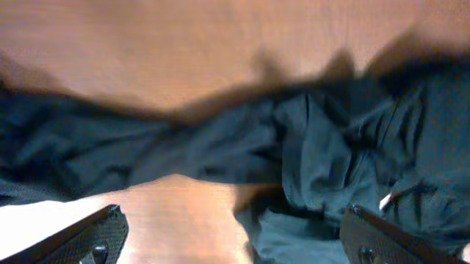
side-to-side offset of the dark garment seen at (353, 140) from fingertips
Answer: Estimate: 135 mm right.
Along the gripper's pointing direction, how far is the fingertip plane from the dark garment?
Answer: 169 mm forward.
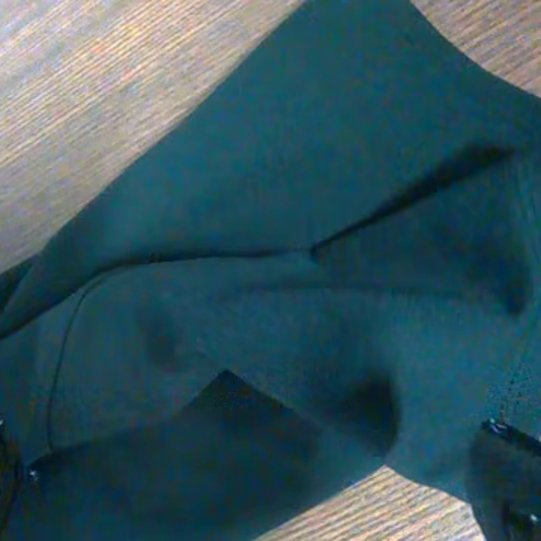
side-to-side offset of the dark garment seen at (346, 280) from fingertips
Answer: Estimate: 35 mm right.
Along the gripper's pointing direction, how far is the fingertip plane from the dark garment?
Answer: 77 mm forward.
